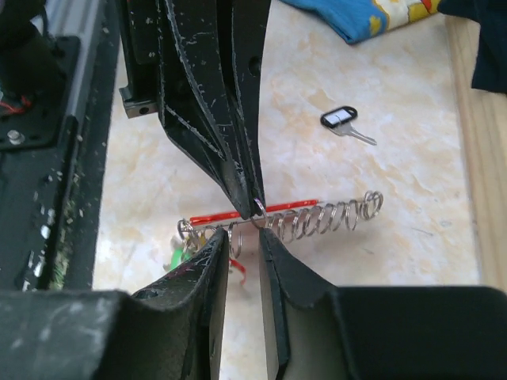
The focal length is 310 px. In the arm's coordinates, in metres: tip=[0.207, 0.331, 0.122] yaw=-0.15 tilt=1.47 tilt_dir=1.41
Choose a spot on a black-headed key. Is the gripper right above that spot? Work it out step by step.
Black-headed key: at (340, 119)
Where the gripper would land: (242, 299)
Offset right in the image ~ 0.105 m
Offset up in the image ~ 0.192 m
Image right, in the arm's axes = (cos(yaw), sin(yaw)) = (cos(-0.15), sin(-0.15)) = (0.989, -0.149)
Image up, in the arm's axes = (-sin(yaw), cos(yaw)) = (0.149, 0.989)
Move = offset right * image right + offset up * image up = 0.105 * (0.989, -0.149) + 0.192 * (0.149, 0.989) = (0.132, 0.174) m
New position = tip + move = (0.207, 0.331) + (0.132, 0.174) = (0.339, 0.505) m
Length of the move = sqrt(0.132**2 + 0.174**2) = 0.218 m
Lined up (within 0.02 m)? 0.218 >= 0.02, so no
